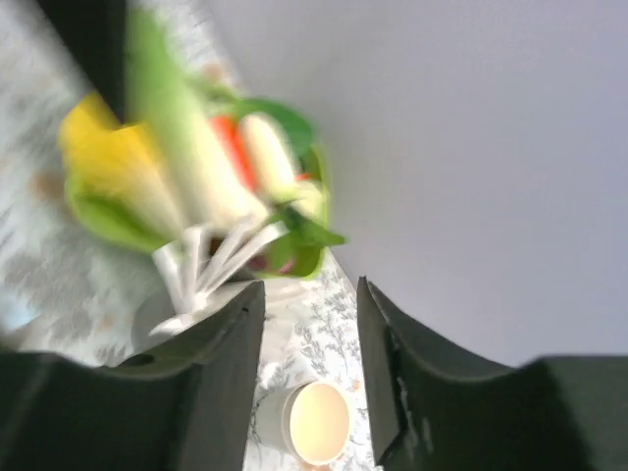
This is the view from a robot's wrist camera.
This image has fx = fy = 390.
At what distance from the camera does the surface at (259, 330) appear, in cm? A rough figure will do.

approx. 15 cm

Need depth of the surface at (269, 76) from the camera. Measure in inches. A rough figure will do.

approx. 28 in

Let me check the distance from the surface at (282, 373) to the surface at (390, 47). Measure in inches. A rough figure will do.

approx. 19 in

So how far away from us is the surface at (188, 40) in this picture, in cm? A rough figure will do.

approx. 66 cm

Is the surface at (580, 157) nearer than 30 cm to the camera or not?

no

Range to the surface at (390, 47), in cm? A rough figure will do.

approx. 54 cm

